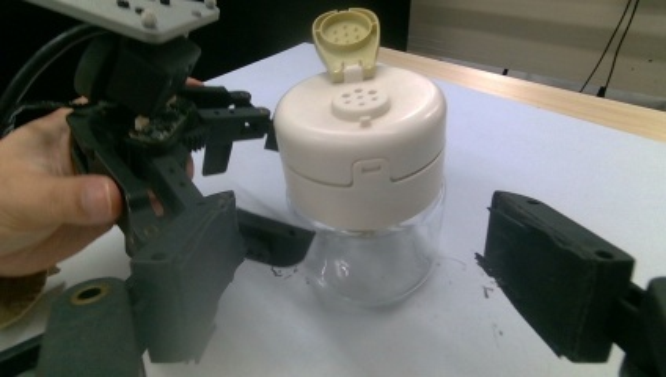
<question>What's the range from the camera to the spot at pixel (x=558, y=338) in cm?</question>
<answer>7.3 cm</answer>
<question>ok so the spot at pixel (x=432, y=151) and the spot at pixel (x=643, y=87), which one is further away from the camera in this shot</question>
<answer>the spot at pixel (x=643, y=87)</answer>
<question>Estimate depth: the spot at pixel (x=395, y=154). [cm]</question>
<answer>13.4 cm</answer>
